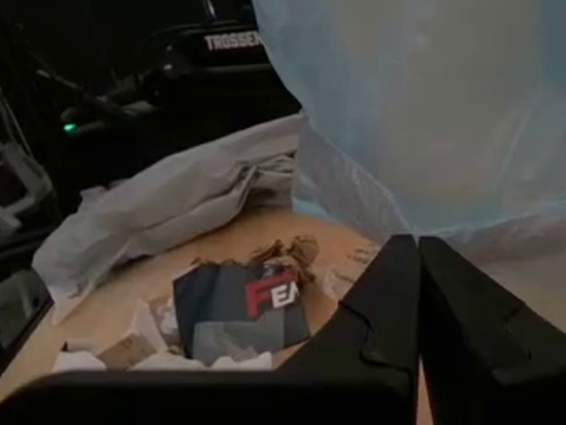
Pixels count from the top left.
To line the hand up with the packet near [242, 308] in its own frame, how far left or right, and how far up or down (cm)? left by 9.9, then down by 19.8
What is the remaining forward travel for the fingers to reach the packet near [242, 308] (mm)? 266
